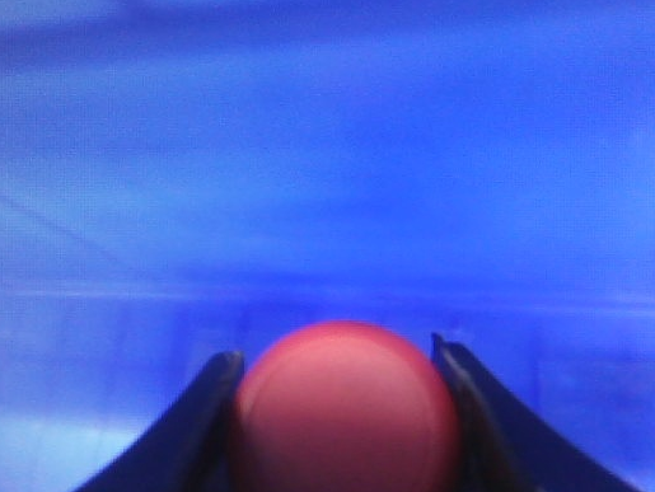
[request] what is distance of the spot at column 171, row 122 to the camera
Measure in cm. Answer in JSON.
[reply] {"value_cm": 10.2}
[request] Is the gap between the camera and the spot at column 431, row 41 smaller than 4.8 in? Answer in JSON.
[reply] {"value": true}
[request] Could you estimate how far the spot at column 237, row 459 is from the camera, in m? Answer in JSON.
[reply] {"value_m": 0.089}
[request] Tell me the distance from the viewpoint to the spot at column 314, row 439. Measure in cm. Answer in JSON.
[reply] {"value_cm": 8.6}
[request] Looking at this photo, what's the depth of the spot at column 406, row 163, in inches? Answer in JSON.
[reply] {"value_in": 4.2}
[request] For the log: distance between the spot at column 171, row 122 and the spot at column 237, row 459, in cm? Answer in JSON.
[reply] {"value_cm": 5.3}
